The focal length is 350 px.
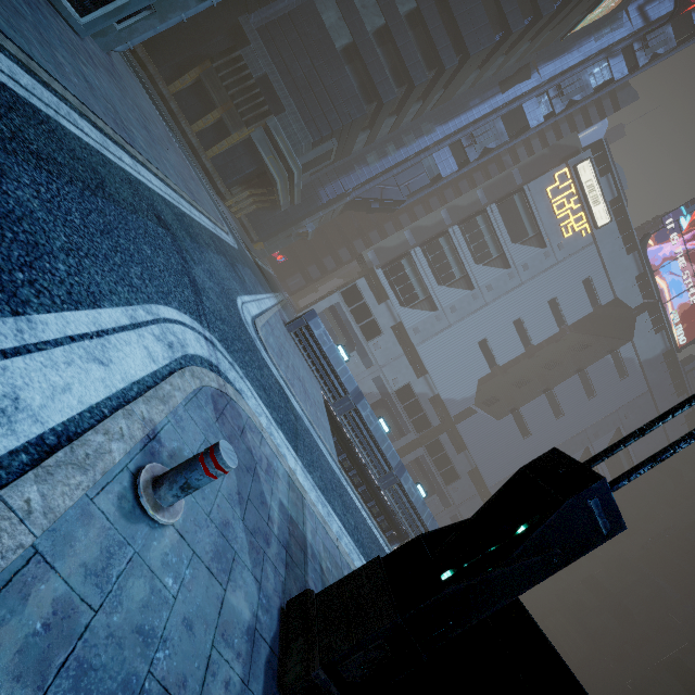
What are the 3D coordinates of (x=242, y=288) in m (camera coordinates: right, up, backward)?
(-3.76, 2.12, -12.46)

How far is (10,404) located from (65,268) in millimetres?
1636

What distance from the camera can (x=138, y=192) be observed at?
21.2 ft

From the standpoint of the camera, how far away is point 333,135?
28078 mm

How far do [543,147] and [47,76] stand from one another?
253 feet

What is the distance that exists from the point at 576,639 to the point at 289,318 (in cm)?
5969

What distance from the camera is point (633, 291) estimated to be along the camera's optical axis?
52.2 m

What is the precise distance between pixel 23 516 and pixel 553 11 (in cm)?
4245

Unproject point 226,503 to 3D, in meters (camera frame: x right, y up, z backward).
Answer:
(-1.18, -1.52, -3.39)

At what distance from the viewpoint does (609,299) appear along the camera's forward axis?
2041 inches

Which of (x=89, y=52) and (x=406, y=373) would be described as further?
(x=406, y=373)

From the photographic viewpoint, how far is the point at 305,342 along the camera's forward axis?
20.6 m

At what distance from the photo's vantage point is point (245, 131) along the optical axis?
25406mm

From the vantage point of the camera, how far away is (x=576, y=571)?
184 feet

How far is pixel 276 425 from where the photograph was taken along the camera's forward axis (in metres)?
6.68

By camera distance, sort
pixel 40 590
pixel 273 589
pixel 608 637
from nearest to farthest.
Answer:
pixel 40 590 < pixel 273 589 < pixel 608 637

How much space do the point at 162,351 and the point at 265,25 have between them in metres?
32.3

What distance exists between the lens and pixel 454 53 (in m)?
27.5

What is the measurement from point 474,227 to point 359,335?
2160cm

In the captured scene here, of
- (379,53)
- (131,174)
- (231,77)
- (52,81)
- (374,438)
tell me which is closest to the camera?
(52,81)

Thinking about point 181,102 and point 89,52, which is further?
point 181,102

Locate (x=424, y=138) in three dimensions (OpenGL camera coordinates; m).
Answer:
(8.14, 22.24, -36.97)

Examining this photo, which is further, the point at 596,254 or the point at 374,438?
the point at 596,254
